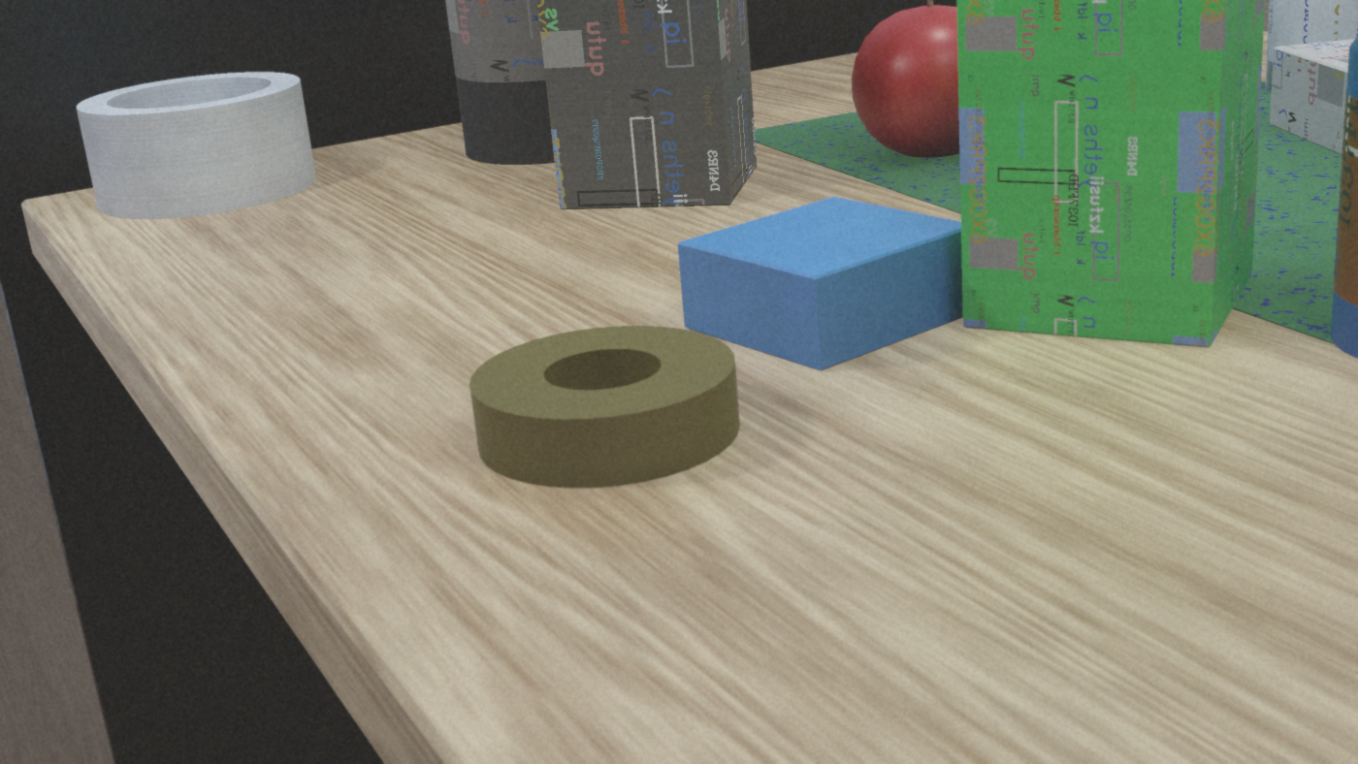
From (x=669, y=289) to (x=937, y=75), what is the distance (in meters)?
0.186

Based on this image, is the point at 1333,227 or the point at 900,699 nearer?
the point at 900,699

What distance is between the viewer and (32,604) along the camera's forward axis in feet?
7.727

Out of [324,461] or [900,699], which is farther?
[324,461]

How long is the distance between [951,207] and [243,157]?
0.322 metres

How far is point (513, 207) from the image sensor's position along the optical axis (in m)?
0.690

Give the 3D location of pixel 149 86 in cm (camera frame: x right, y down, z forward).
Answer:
(-25.9, -14.5, 78.2)

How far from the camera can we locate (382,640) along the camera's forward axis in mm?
339

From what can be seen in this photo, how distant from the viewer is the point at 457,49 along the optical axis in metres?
0.773

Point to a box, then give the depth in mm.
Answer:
(824, 280), 461 mm

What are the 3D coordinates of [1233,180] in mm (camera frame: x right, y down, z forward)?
(162, -59, 467)

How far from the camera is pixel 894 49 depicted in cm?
67.9

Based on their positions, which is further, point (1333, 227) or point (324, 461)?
point (1333, 227)

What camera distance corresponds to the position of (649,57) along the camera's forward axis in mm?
647

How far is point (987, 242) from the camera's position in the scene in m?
0.480

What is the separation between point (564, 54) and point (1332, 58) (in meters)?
0.322

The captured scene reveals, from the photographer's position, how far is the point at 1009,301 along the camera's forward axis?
484mm

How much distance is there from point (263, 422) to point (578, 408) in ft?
0.379
